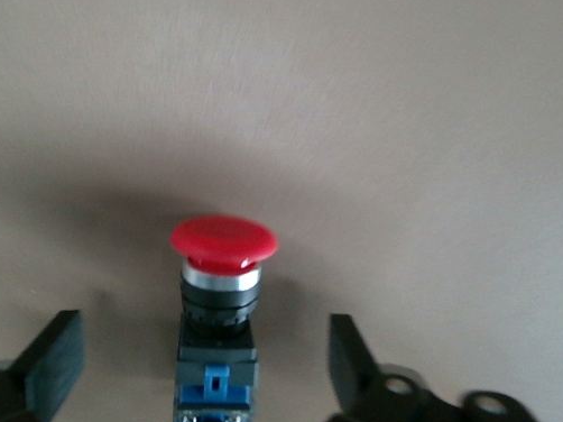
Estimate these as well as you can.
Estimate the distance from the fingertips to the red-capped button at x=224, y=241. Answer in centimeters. That's about 3 cm.
